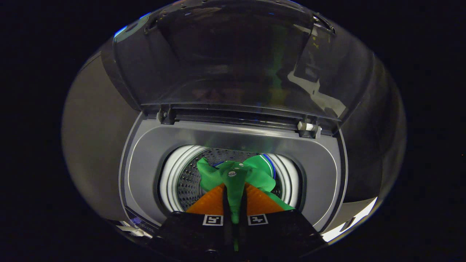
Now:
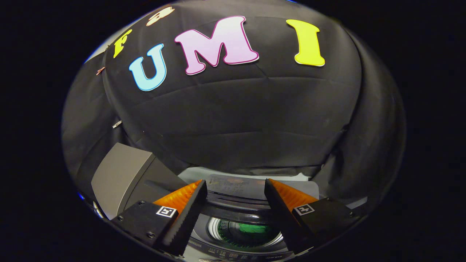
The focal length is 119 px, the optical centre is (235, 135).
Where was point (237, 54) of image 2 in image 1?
out of view
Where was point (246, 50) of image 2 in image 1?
out of view
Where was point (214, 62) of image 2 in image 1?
out of view
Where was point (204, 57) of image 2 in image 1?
out of view
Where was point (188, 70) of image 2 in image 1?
out of view
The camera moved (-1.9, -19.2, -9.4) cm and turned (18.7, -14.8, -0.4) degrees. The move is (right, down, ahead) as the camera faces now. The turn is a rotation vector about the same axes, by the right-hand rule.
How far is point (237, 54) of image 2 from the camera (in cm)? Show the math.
Match in image 1: out of view, so can't triangulate
Depth by eye ~ 39.5 cm
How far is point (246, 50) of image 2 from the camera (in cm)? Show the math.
Match in image 1: out of view, so can't triangulate
Depth by eye ~ 37.3 cm
